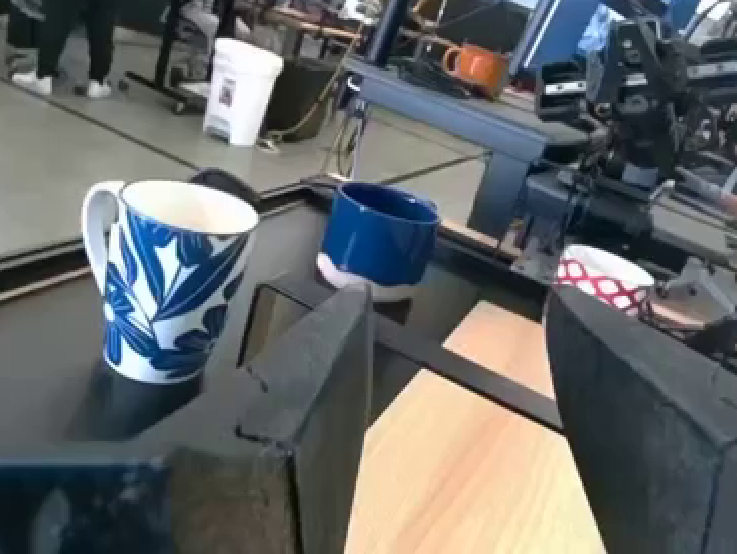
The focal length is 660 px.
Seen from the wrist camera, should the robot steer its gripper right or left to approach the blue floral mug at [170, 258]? Left
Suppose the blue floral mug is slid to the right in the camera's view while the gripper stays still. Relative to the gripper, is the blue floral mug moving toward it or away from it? Toward it
